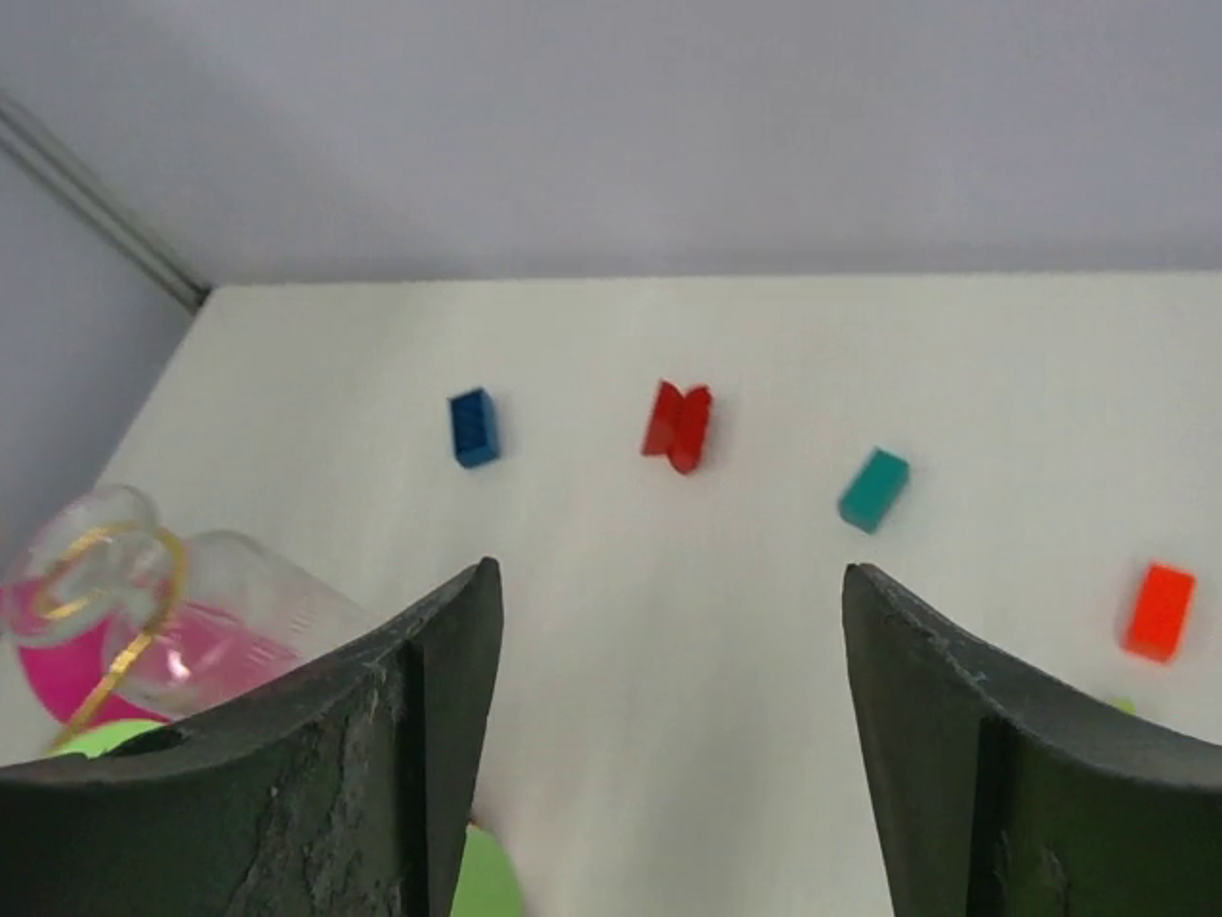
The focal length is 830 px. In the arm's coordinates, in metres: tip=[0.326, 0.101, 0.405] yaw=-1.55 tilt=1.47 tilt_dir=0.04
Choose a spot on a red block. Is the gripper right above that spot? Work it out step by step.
Red block: pixel (1167, 583)
Spot straight below the gripper: (851, 882)
Gap right in the picture ≈ 0.201 m
Gap up in the picture ≈ 0.143 m
Picture right, in the arm's axes = (cos(yaw), sin(yaw)) = (cos(-1.55), sin(-1.55)) = (0.021, -1.000)
Picture up, in the arm's axes = (-sin(yaw), cos(yaw)) = (1.000, 0.021)
Move = gap right × picture right + gap up × picture up = 0.201 × (0.021, -1.000) + 0.143 × (1.000, 0.021) = (0.147, -0.198) m
New position = tip + move = (0.326, 0.101) + (0.147, -0.198) = (0.473, -0.097) m
Distance to move = √(0.147² + (-0.198)²) = 0.247 m
Lined up (within 0.02 m)? 0.247 ≥ 0.02, so no
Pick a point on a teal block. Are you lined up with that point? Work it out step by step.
Teal block: pixel (881, 478)
Spot straight below the gripper: (851, 882)
Gap right in the picture ≈ 0.049 m
Gap up in the picture ≈ 0.240 m
Picture right, in the arm's axes = (cos(yaw), sin(yaw)) = (cos(-1.55), sin(-1.55)) = (0.021, -1.000)
Picture up, in the arm's axes = (-sin(yaw), cos(yaw)) = (1.000, 0.021)
Move = gap right × picture right + gap up × picture up = 0.049 × (0.021, -1.000) + 0.240 × (1.000, 0.021) = (0.241, -0.044) m
New position = tip + move = (0.326, 0.101) + (0.241, -0.044) = (0.567, 0.057) m
Distance to move = √(0.241² + (-0.044)²) = 0.245 m
Lined up (within 0.02 m)? 0.245 ≥ 0.02, so no
